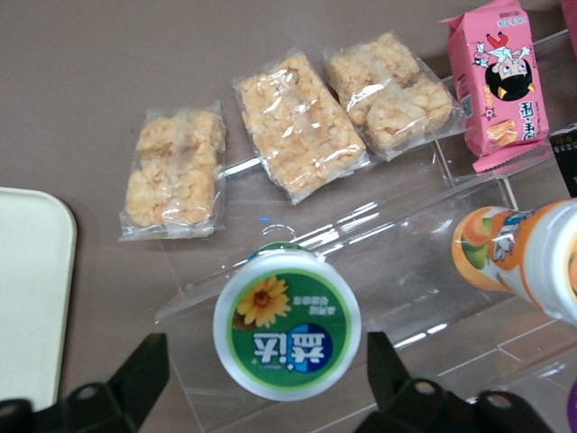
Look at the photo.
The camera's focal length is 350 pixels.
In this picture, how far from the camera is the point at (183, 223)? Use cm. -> 23.7 cm.
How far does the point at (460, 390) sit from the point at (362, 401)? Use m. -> 0.086 m.
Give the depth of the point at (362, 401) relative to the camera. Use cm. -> 29.7 cm.
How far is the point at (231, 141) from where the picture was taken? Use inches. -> 11.7 in.
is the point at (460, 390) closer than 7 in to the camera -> No.
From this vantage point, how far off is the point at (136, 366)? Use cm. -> 11.3 cm.
